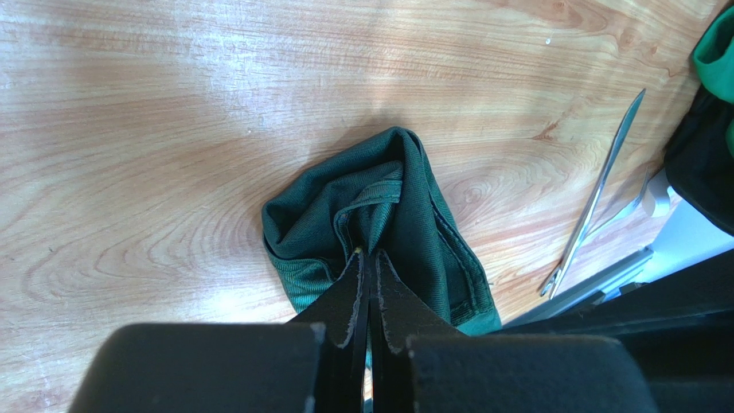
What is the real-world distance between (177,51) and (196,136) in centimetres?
2.3

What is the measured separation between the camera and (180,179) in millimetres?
112

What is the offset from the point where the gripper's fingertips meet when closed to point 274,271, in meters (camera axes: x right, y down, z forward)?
(-0.039, 0.006, 0.004)

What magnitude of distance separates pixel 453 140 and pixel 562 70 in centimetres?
8.2

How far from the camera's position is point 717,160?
1.128 feet

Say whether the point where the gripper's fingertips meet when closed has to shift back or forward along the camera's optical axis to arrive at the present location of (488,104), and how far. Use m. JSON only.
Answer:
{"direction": "forward", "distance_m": 0.030}

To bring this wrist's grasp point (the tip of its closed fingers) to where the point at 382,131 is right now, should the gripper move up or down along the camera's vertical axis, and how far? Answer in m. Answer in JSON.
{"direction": "up", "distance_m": 0.049}

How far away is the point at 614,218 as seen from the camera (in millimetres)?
405

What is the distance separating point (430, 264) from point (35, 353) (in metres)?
0.13

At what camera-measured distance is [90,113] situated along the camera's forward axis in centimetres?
9.1

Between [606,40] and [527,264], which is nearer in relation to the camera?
[606,40]

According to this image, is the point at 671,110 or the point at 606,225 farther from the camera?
the point at 606,225

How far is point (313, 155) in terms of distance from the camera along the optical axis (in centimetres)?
13.5

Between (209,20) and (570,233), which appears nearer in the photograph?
(209,20)

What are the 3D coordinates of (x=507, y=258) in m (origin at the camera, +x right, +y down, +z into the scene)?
(0.105, 0.037, 0.289)

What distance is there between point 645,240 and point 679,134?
26.7cm

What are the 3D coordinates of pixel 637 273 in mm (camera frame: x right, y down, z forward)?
(475, 114, 660)

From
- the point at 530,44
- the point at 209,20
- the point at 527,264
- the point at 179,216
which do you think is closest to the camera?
the point at 209,20

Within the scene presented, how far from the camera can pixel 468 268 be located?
142 millimetres

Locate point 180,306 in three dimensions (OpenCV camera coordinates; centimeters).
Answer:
(-7.0, 3.5, 13.5)

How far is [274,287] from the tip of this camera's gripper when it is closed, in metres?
0.04

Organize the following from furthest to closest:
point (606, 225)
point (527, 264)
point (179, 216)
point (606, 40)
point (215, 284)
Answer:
point (606, 225) → point (527, 264) → point (606, 40) → point (215, 284) → point (179, 216)

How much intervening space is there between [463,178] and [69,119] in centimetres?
16.3

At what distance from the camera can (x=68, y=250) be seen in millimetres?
103

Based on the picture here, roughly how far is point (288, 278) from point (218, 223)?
0.03 m

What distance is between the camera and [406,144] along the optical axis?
0.14 metres

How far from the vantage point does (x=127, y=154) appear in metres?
0.10
